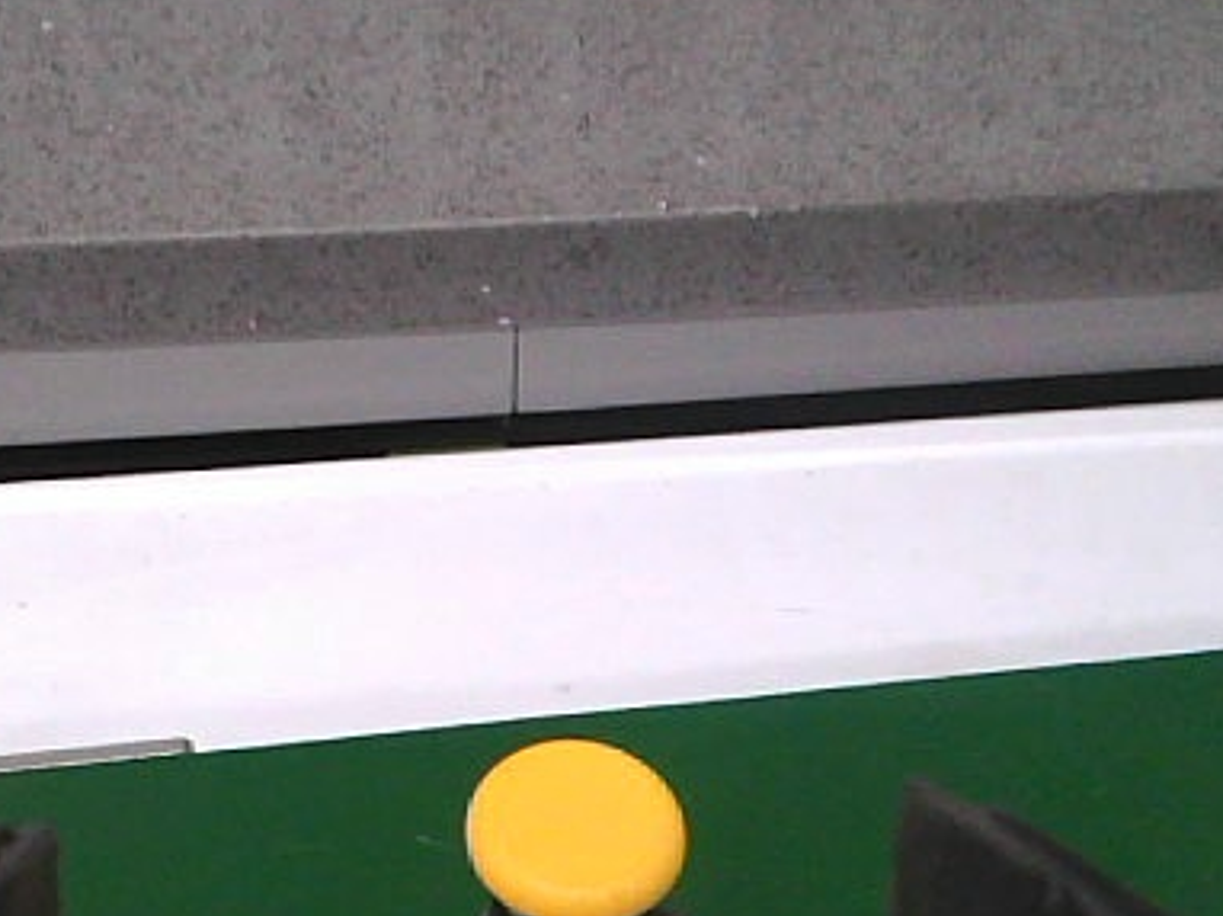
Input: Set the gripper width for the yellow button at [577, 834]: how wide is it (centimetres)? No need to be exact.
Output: 4 cm
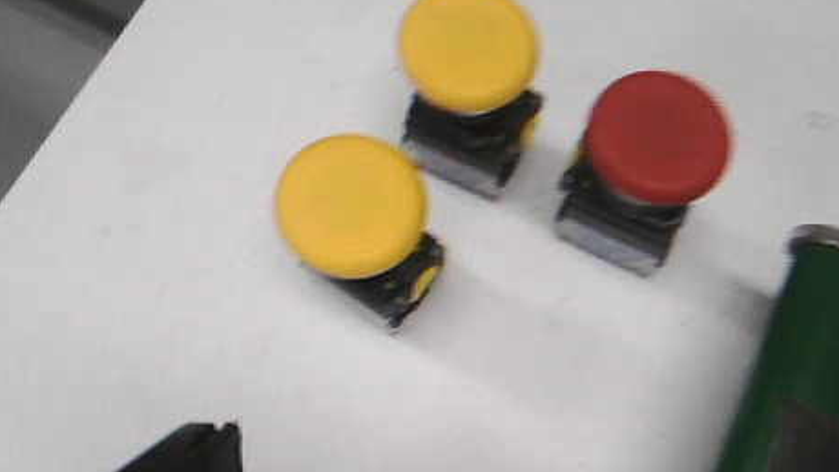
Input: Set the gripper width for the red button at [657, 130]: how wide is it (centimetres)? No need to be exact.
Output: 4 cm
